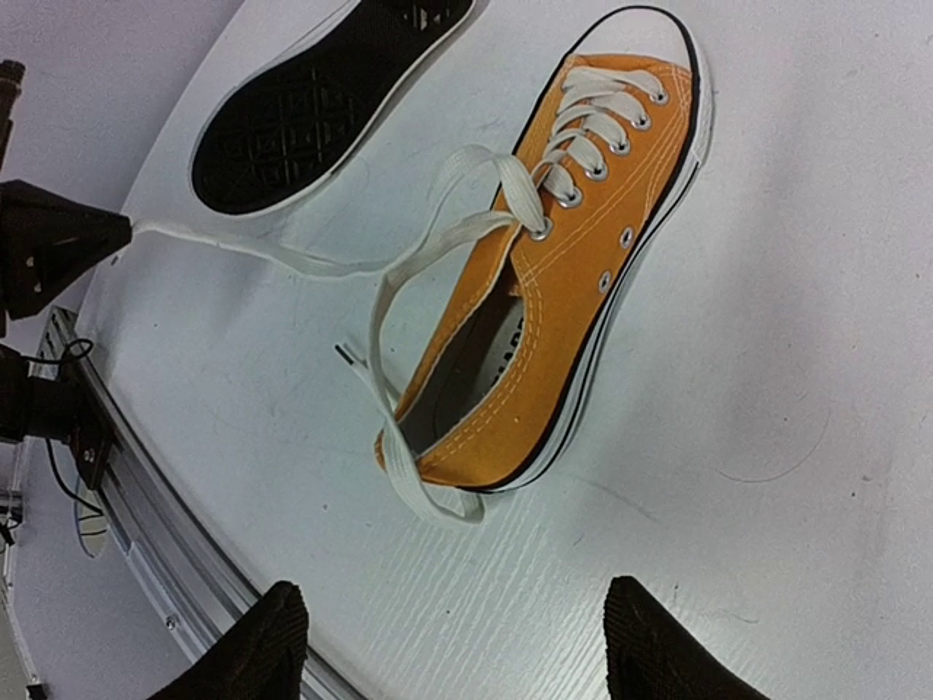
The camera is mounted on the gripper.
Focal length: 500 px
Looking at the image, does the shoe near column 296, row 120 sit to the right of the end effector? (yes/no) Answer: No.
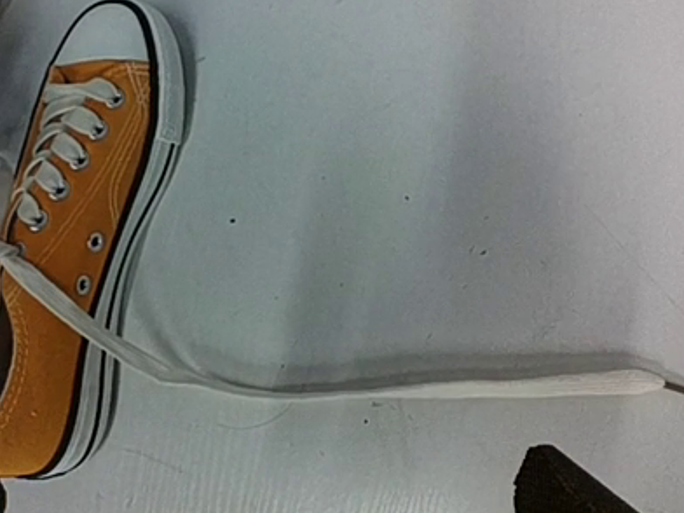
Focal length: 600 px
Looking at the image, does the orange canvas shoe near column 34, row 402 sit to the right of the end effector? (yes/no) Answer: No.
